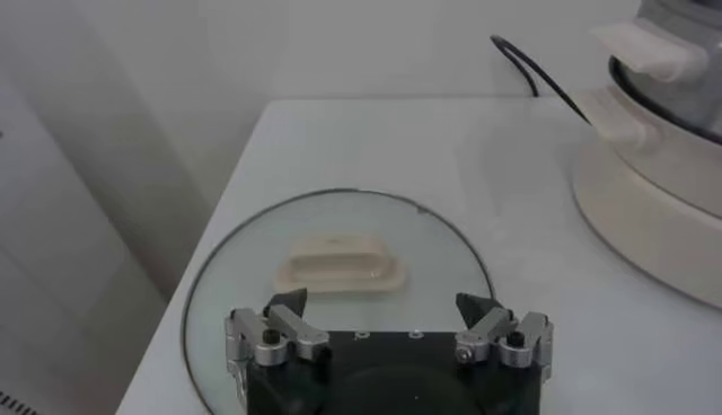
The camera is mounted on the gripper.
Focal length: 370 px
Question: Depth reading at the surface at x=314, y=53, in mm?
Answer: 574 millimetres or so.

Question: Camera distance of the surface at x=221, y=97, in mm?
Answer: Close to 627 millimetres.

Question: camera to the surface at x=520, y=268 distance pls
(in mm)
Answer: That's 366 millimetres.

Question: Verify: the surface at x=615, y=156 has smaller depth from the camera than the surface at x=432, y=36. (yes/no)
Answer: yes

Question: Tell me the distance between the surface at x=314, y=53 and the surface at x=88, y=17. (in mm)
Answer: Approximately 337 millimetres.

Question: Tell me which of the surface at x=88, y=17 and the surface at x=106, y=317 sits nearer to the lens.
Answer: Should be the surface at x=88, y=17.

